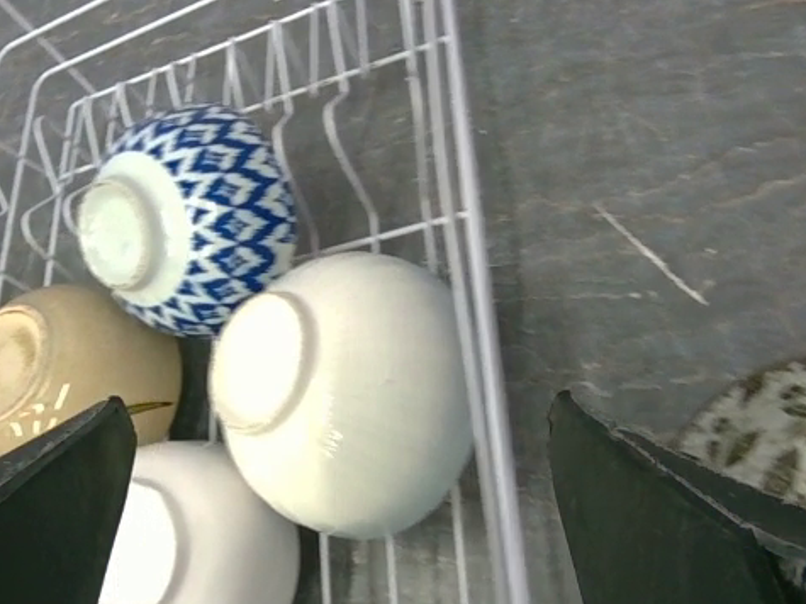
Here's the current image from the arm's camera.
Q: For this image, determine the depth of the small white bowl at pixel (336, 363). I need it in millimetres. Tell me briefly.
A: I'd estimate 256 mm.
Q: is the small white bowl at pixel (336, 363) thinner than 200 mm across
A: Yes.
